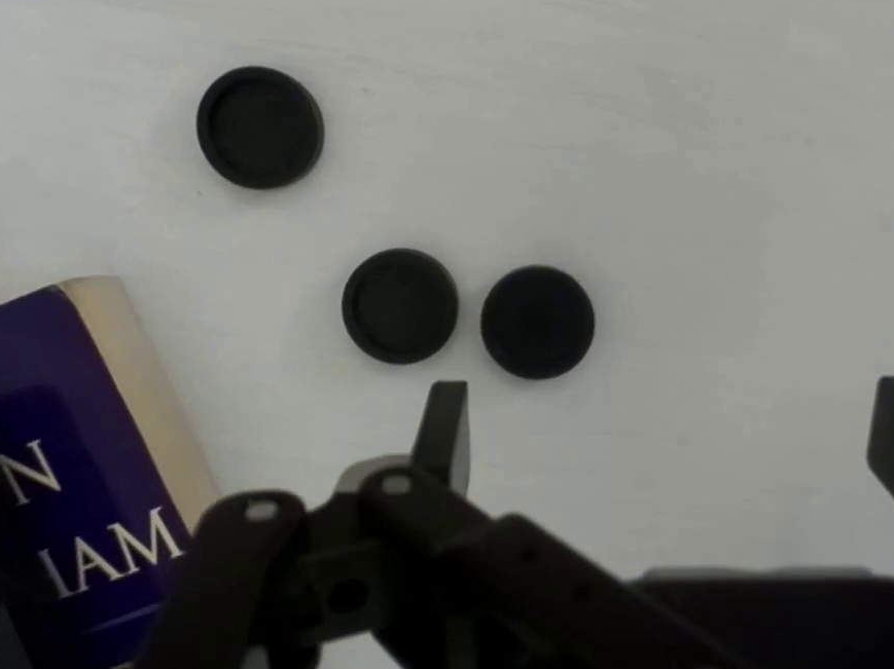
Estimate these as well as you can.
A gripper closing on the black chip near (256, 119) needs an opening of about 0.032 m.
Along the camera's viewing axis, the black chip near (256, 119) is 0.199 m out.
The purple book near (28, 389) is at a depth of 0.184 m.
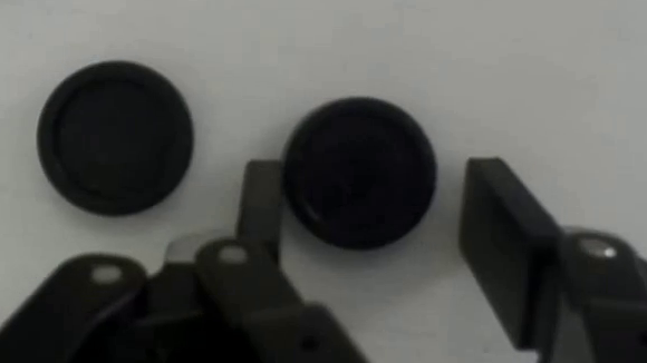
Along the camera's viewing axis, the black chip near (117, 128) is 0.168 m out.
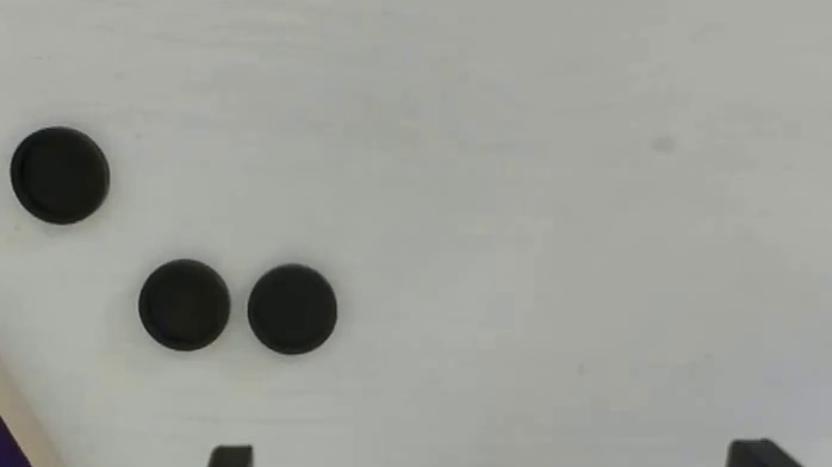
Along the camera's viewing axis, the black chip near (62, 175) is 0.293 m out.
